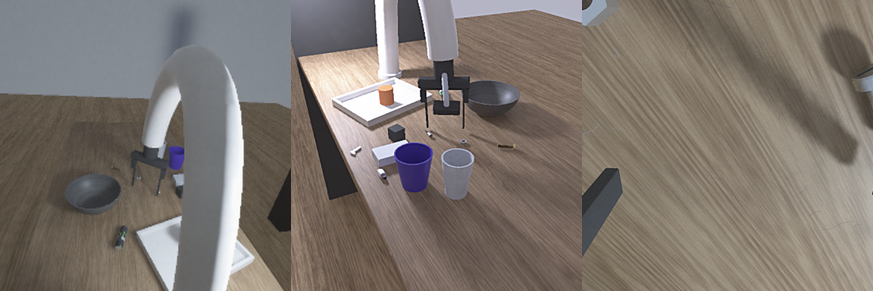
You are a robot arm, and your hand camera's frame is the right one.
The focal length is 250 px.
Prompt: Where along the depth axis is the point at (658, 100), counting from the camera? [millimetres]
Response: about 95 millimetres

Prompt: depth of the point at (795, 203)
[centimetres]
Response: about 11.3 centimetres

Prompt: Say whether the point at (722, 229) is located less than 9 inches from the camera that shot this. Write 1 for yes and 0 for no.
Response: 1

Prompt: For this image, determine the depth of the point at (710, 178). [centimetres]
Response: about 10.9 centimetres

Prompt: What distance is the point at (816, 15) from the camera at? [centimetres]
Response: about 8.0 centimetres

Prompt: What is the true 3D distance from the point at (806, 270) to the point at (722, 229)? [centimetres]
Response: about 5.1 centimetres

